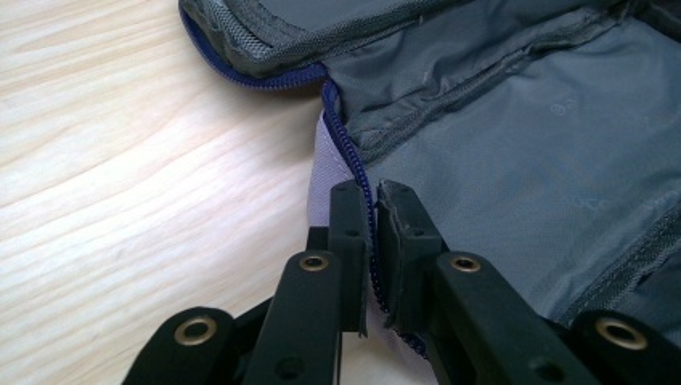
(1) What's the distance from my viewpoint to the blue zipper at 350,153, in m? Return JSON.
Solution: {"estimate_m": 0.103}
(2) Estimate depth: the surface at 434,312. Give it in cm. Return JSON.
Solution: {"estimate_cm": 7.4}
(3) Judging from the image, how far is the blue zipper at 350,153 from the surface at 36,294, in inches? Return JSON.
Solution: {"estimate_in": 4.6}
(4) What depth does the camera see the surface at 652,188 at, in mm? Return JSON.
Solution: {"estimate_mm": 130}
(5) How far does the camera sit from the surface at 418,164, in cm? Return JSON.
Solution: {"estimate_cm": 12.7}
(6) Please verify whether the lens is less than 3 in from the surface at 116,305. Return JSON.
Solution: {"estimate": false}
